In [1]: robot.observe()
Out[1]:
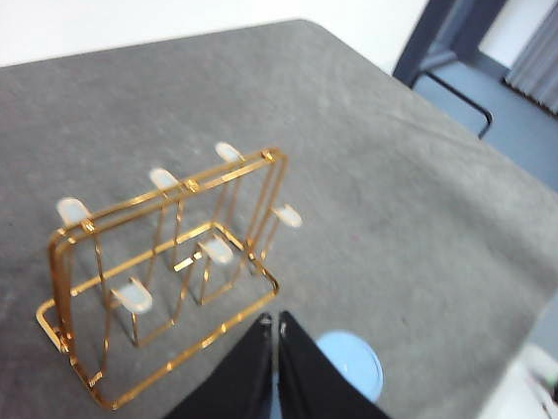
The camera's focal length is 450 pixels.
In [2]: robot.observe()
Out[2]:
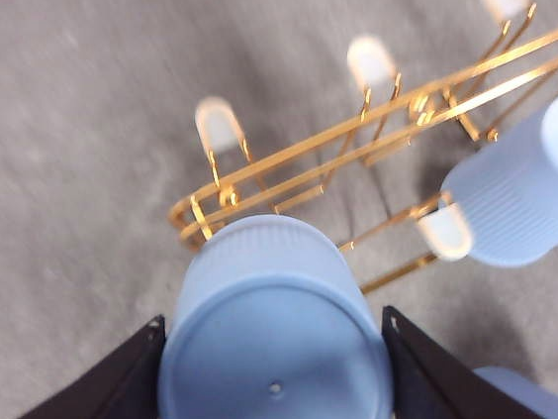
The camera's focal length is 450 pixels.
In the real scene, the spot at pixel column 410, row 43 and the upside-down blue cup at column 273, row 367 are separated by 37 cm, point to point.
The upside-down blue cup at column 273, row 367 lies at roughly 10 cm from the camera.
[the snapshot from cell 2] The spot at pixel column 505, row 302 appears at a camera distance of 35 cm.
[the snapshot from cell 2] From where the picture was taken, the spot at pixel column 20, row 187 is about 37 cm away.
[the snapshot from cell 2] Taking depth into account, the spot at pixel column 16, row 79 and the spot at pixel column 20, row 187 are 10 cm apart.
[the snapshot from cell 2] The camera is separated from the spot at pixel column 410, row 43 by 40 cm.
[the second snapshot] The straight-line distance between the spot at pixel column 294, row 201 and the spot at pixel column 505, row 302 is 18 cm.
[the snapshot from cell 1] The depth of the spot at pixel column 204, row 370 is 45 cm.
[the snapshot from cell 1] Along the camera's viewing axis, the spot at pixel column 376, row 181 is 75 cm out.
